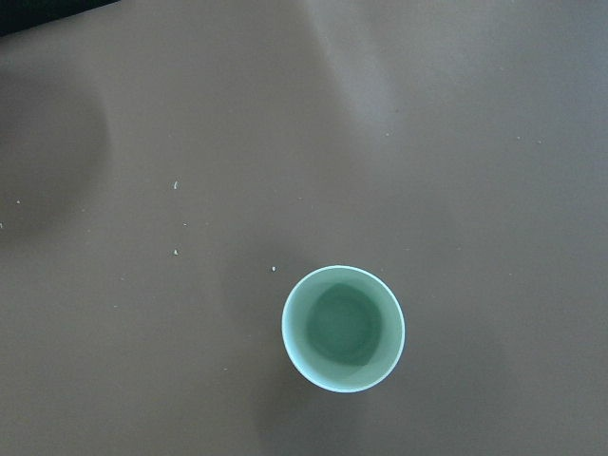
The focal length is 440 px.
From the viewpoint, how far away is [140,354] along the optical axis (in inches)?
14.30

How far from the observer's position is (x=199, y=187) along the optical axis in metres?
0.388

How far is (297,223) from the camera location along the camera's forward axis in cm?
37.4

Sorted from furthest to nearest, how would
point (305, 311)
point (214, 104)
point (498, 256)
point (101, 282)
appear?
point (214, 104)
point (101, 282)
point (498, 256)
point (305, 311)

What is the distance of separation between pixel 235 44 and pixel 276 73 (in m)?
0.051

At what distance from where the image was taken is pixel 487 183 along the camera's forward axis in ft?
1.205

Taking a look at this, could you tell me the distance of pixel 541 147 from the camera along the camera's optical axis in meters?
0.370

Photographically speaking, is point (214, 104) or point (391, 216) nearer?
point (391, 216)

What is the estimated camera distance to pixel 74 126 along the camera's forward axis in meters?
0.410

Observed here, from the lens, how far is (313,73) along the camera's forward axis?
15.77 inches

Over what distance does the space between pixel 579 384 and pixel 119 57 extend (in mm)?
484

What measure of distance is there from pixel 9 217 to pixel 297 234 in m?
0.263

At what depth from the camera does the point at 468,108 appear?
15.02 inches

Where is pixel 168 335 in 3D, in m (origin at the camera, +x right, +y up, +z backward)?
(-0.112, -0.087, -0.365)

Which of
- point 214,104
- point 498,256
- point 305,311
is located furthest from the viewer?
point 214,104

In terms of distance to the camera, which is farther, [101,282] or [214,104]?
[214,104]

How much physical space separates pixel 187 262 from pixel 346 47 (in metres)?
0.240

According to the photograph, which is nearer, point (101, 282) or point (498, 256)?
point (498, 256)

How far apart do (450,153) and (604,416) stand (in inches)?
9.12

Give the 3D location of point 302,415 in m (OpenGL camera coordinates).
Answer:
(-0.001, -0.144, -0.344)

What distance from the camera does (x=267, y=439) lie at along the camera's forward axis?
34.2 centimetres

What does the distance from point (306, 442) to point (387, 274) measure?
14.5 cm

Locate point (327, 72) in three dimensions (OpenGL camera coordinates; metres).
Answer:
(0.021, 0.143, -0.400)
